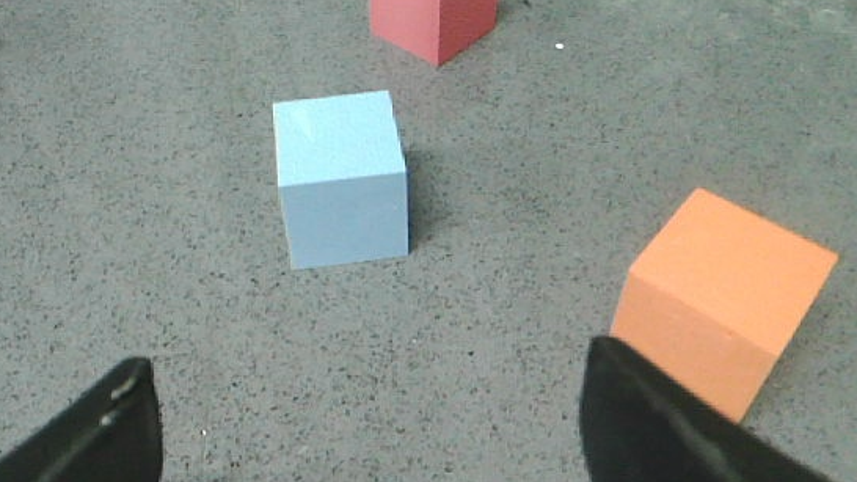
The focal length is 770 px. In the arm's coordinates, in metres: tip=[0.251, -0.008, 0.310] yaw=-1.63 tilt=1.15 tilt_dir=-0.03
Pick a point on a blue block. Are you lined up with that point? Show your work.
Blue block: pixel (341, 164)
Spot straight below the gripper: below the picture
Gap right in the picture ≈ -0.024 m
Gap up in the picture ≈ 0.204 m
Picture right, in the arm's axes = (cos(yaw), sin(yaw)) = (cos(-1.63), sin(-1.63)) = (-0.059, -0.998)
Picture up, in the arm's axes = (-sin(yaw), cos(yaw)) = (0.998, -0.059)
Move = gap right × picture right + gap up × picture up = -0.024 × (-0.059, -0.998) + 0.204 × (0.998, -0.059) = (0.205, 0.012) m
Goal = tip + move = (0.251, -0.008) + (0.205, 0.012) = (0.456, 0.004) m
Length of the move = √(0.205² + 0.012²) = 0.205 m
Lined up (within 0.02 m)? 0.205 ≥ 0.02, so no
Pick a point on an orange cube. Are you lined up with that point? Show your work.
Orange cube: pixel (721, 289)
Spot straight below the gripper: below the picture
Gap right in the picture ≈ 0.123 m
Gap up in the picture ≈ 0.125 m
Picture right, in the arm's axes = (cos(yaw), sin(yaw)) = (cos(-1.63), sin(-1.63)) = (-0.059, -0.998)
Picture up, in the arm's axes = (-sin(yaw), cos(yaw)) = (0.998, -0.059)
Move = gap right × picture right + gap up × picture up = 0.123 × (-0.059, -0.998) + 0.125 × (0.998, -0.059) = (0.117, -0.130) m
Goal = tip + move = (0.251, -0.008) + (0.117, -0.130) = (0.368, -0.138) m
Length of the move = √(0.117² + (-0.130)²) = 0.175 m
Lined up (within 0.02 m)? 0.175 ≥ 0.02, so no
